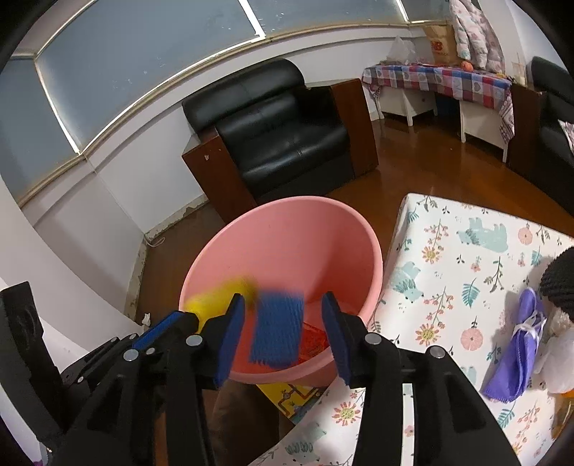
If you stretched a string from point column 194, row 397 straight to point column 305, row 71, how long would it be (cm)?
It's about 185.2 centimetres.
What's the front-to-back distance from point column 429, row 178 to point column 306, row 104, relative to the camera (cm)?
That's about 14.9 centimetres.
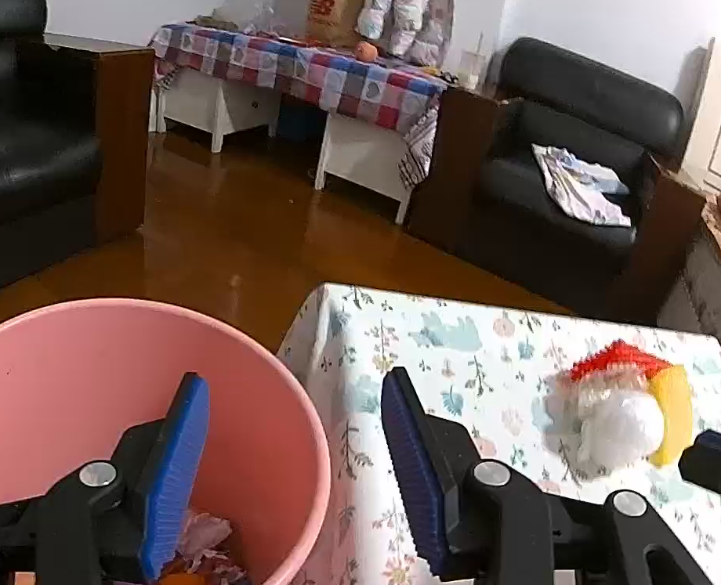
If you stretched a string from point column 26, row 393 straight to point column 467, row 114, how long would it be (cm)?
It's about 141.0 centimetres.
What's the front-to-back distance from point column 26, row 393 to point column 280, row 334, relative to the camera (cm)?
That's about 86.2 centimetres.
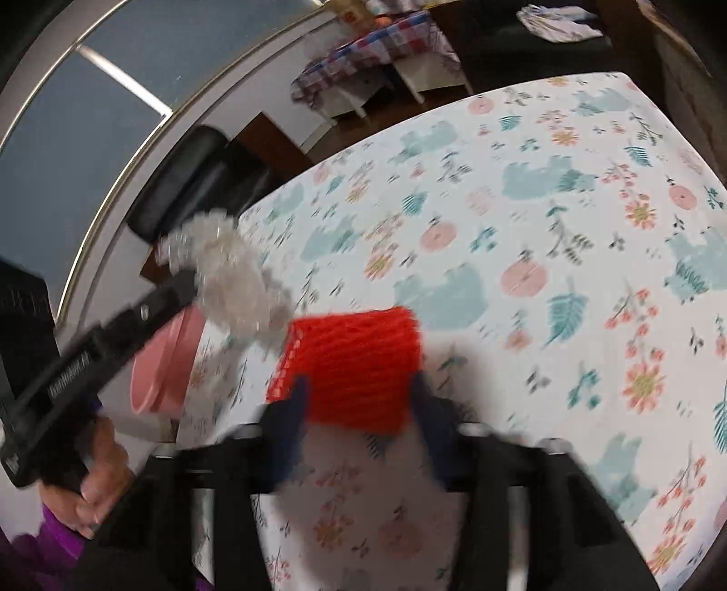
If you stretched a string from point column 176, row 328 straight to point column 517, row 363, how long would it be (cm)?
It's about 35.1 centimetres.
